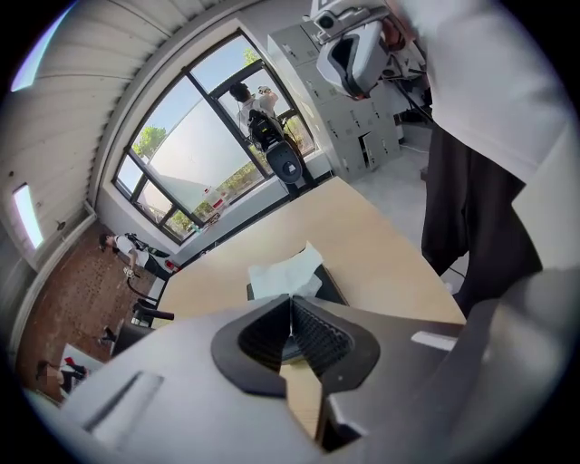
- i need the depth for point (369, 210)
[a] 0.26 m [b] 0.47 m
- [a]
- Tell me if point (270, 232) is beyond 0.19 m from the camera.
[a] No [b] Yes
- [b]
- If I drew a straight line from point (270, 232) to point (235, 213), how long would it be?
[a] 2.00 m [b] 0.45 m [c] 1.21 m [d] 0.73 m
- [a]
- how far away is point (290, 114) from the camera in this shot
[a] 0.41 m [b] 0.82 m [c] 1.61 m
- [c]
- Tell me the distance from the viewpoint to point (266, 209).
[a] 2.21 m [b] 1.23 m
- [a]
